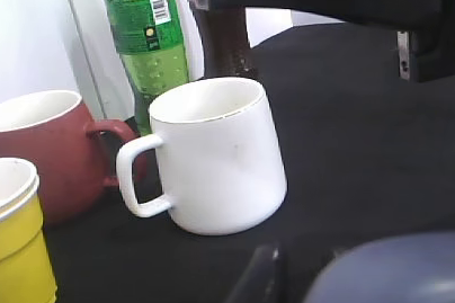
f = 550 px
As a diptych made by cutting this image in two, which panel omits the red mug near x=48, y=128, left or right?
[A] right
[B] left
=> [A] right
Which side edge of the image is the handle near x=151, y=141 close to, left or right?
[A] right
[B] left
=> [B] left
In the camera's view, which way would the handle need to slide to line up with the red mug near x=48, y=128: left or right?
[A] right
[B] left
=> [B] left
